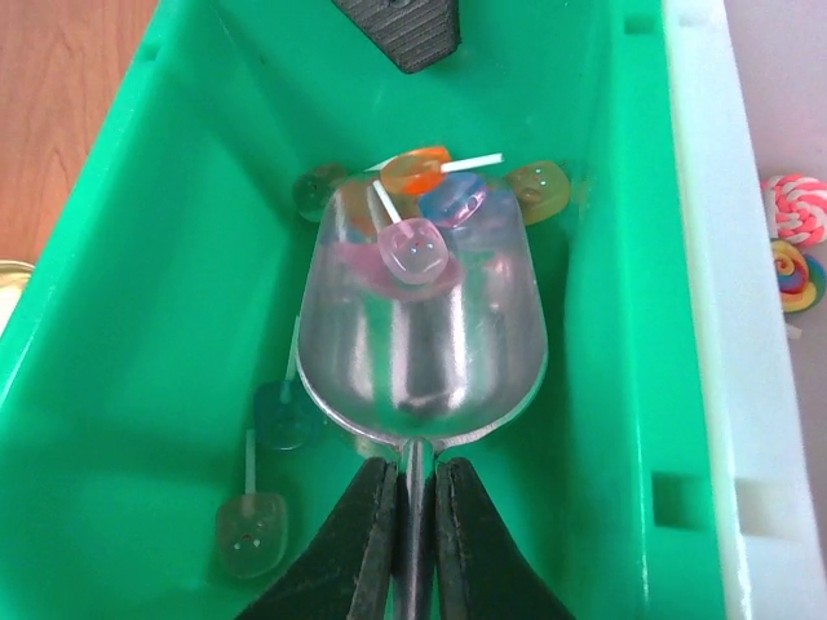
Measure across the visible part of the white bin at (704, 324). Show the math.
Actual size ~ 1.1 cm
Edges: (693, 315), (779, 305)
Size in pixels = sqrt((779 - 693)**2 + (315 - 305)**2) = 87 px
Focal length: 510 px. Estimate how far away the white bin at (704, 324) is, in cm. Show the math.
Distance from the camera = focal length * actual size / size in pixels = 510 * 1.1 / 87 = 6.4 cm
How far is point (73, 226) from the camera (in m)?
0.102
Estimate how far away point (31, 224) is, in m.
0.216
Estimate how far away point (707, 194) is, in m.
0.078
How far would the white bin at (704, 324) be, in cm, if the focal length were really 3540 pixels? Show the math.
Distance from the camera = focal length * actual size / size in pixels = 3540 * 1.1 / 87 = 44.8 cm
